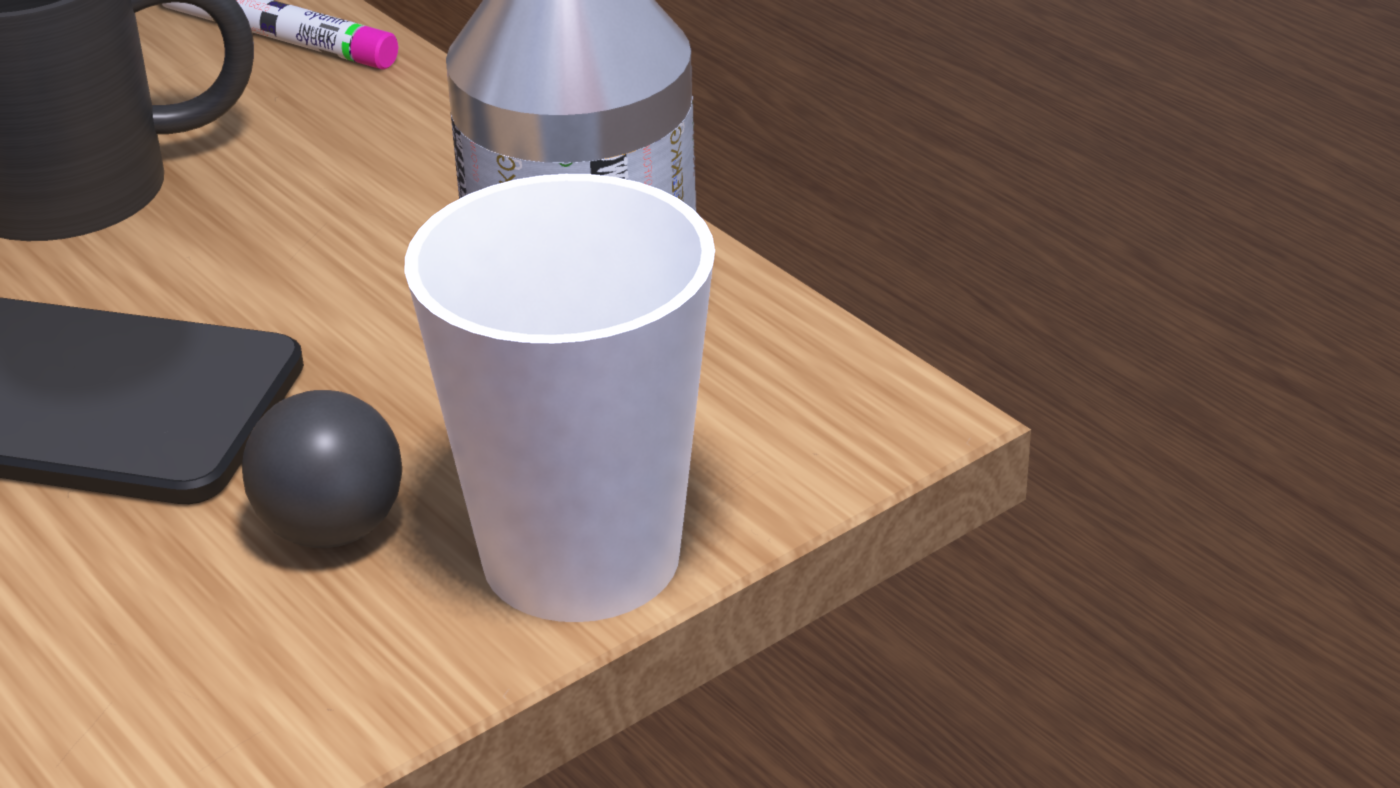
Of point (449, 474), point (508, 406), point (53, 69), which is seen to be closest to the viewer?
point (508, 406)

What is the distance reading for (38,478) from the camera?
0.66m

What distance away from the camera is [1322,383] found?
2.09m

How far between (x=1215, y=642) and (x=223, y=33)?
122.5cm

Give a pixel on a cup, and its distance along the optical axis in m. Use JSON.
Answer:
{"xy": [569, 405], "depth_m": 0.556}

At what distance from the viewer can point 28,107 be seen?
73.7cm

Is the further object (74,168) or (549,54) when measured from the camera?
(74,168)

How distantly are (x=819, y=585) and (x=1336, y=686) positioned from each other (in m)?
1.23

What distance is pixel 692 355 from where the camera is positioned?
1.878ft

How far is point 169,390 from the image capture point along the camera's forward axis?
2.240 ft

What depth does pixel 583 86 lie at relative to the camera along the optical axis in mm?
618

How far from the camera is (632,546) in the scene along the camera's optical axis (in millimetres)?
596

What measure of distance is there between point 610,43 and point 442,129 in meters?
0.21

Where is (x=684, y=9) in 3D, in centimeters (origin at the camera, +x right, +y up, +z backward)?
(-1.8, 44.7, -270.6)

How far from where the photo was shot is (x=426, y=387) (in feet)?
2.28

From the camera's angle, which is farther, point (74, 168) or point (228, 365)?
point (74, 168)

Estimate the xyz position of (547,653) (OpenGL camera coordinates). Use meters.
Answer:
(-0.039, -0.067, -0.600)
